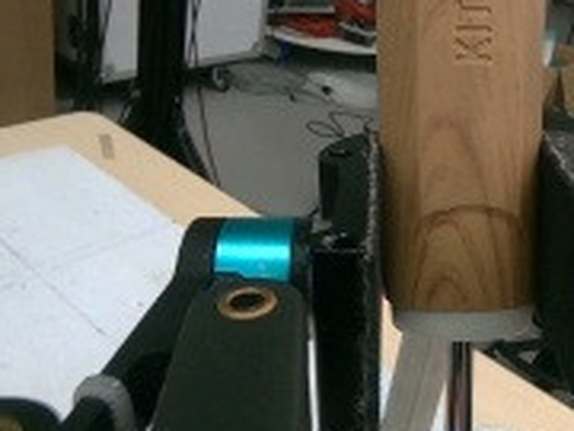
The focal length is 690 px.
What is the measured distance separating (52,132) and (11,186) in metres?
0.153

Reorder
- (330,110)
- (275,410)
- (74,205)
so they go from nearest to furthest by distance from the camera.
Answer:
1. (275,410)
2. (74,205)
3. (330,110)

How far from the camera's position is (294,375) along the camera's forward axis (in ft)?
0.204

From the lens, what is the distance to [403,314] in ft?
0.347

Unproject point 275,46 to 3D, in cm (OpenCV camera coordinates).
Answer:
(-4.1, -74.2, 302.2)

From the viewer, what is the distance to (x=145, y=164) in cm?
77.8

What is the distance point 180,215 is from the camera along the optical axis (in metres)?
0.686

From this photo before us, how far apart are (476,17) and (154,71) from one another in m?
1.507

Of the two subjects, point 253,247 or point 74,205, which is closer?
point 253,247

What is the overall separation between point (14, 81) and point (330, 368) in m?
2.169

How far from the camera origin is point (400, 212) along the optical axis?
0.103 metres

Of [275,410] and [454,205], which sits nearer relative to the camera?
[275,410]

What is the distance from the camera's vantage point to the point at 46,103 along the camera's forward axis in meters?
2.170

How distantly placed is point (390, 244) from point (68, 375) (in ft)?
1.383

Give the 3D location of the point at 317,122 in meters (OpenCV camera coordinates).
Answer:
(0.117, -0.340, 2.524)

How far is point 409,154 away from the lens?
0.098 metres

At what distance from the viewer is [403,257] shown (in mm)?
104

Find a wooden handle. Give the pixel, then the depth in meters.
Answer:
(460,52), 0.093 meters
